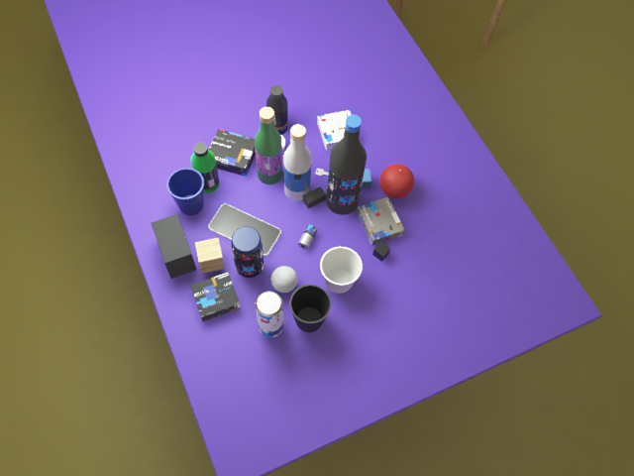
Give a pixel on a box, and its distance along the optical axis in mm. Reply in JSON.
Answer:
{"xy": [380, 220], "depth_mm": 1432}

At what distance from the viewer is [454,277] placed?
1.40m

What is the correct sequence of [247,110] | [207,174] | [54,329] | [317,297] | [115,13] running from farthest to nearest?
[54,329] > [115,13] > [247,110] > [207,174] > [317,297]

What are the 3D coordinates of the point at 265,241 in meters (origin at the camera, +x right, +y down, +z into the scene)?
(-0.114, 0.008, 1.418)

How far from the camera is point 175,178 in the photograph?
140.2cm

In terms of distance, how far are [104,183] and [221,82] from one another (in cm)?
76.8

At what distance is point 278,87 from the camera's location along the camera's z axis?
1.45m

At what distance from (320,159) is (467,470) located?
0.98m

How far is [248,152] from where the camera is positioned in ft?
4.90

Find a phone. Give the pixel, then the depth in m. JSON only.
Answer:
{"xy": [239, 218], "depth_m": 1.442}

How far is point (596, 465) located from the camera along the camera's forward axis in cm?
182.2

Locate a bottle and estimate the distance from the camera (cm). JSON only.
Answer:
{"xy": [297, 166], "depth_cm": 135.0}

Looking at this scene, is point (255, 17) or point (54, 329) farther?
point (54, 329)

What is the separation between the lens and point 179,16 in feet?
5.66

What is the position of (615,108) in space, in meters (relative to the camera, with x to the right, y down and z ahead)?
(1.134, -0.491, 2.416)

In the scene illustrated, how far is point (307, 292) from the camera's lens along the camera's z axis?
1301 mm

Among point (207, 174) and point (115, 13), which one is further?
point (115, 13)

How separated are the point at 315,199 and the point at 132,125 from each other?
0.50m

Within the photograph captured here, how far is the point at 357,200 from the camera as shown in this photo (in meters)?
1.44

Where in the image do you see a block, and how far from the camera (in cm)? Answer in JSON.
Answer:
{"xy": [209, 255], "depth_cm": 134.2}

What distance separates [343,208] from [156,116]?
0.53 metres
